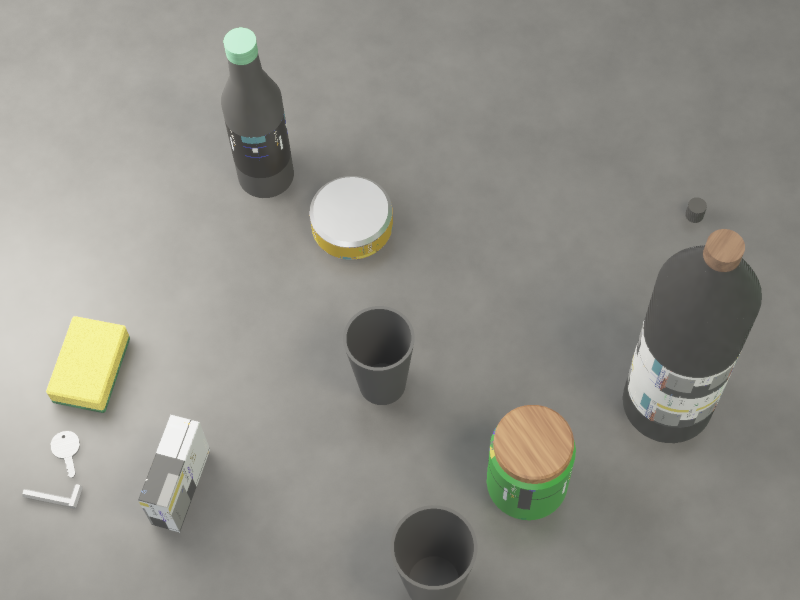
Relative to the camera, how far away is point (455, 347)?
142.6 centimetres

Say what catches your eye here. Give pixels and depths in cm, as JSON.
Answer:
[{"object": "hex key", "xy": [55, 498], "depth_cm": 135.5}, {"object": "sponge", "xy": [88, 364], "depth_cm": 139.7}]

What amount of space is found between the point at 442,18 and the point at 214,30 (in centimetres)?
25.8

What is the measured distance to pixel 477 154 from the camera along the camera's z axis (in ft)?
5.018

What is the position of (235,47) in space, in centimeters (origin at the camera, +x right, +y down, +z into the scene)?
(-15.1, -23.2, 131.5)

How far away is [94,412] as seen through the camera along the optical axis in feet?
4.601

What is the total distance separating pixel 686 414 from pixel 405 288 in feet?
1.046

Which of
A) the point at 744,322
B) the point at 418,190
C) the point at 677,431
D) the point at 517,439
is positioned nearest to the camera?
the point at 744,322

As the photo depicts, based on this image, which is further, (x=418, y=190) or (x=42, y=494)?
(x=418, y=190)

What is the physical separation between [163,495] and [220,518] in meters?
0.083

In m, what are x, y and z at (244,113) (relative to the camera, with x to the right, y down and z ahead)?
(-0.150, -0.180, 1.379)

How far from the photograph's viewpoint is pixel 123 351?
1.423 meters

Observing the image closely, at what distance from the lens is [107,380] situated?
139.0 centimetres

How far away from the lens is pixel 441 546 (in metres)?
1.303

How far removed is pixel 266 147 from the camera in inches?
56.19

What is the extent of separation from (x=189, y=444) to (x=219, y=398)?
0.105 meters

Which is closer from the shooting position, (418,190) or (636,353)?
(636,353)

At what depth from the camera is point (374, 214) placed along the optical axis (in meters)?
1.458
